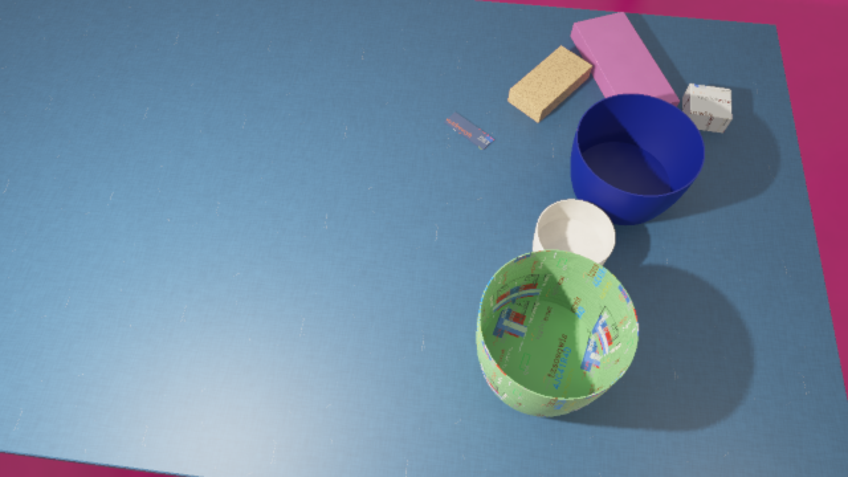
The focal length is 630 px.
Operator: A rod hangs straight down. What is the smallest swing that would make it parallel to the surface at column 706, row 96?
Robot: 90 deg
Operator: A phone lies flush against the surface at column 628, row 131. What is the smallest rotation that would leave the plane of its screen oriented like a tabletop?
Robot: 78 deg
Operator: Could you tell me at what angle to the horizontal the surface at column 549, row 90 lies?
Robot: 1 deg
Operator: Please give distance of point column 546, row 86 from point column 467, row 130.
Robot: 16.5 cm
